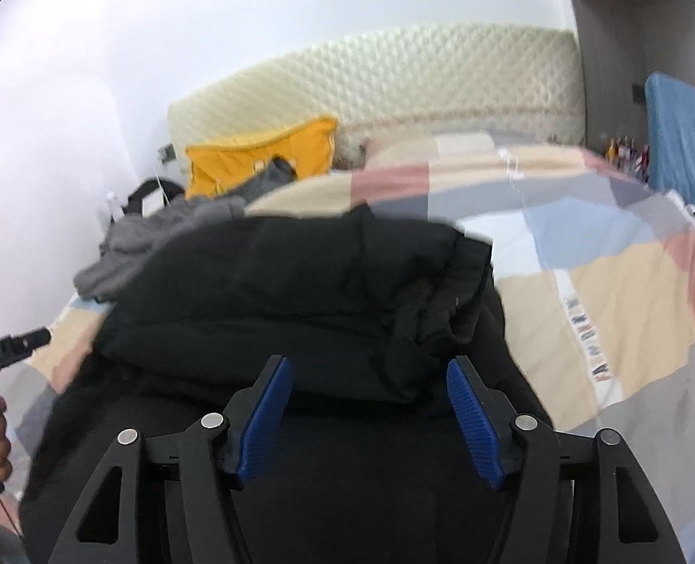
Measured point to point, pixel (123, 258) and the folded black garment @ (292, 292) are 28.7 inches apart.
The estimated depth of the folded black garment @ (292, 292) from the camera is 8.6 inches.
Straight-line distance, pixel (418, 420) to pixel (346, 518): 3.5 inches.
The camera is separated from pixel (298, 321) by 8.7 inches.
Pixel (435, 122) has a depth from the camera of 37.8 inches.
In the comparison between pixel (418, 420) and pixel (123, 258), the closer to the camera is pixel (418, 420).
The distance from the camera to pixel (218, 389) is 8.9 inches.
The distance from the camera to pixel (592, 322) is 10.8 inches.
